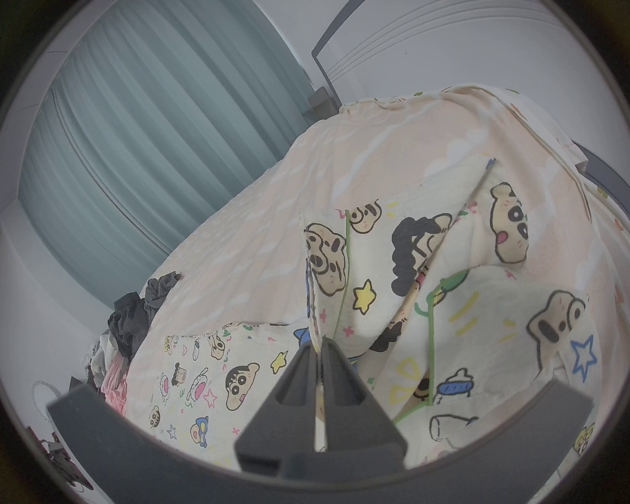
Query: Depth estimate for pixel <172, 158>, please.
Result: 876 millimetres
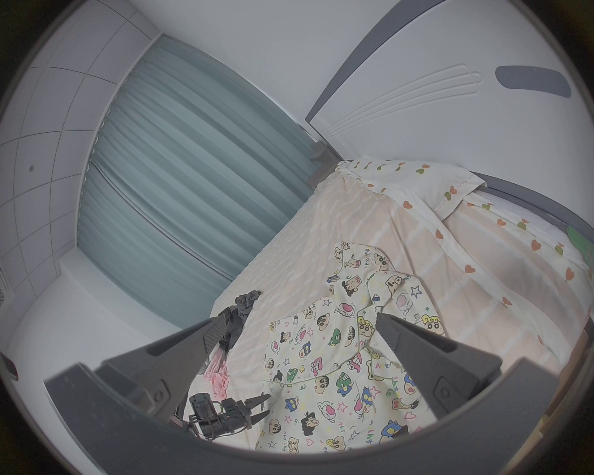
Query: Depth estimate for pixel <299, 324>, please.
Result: 511 millimetres
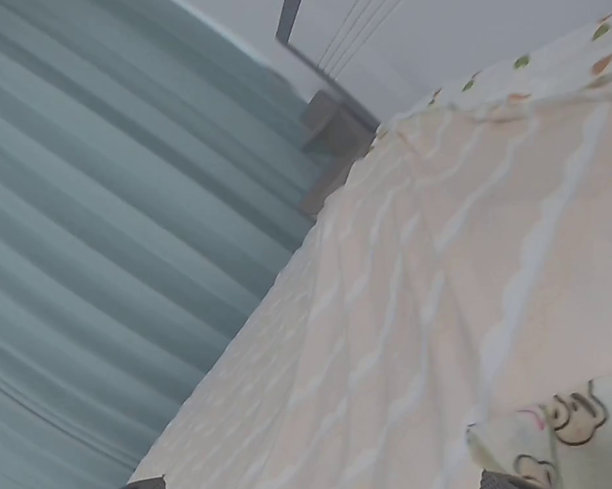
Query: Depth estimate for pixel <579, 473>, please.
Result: 91 millimetres
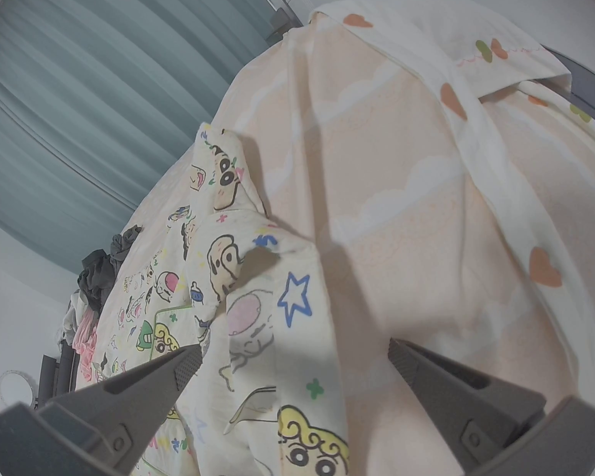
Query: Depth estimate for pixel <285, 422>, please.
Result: 66 millimetres
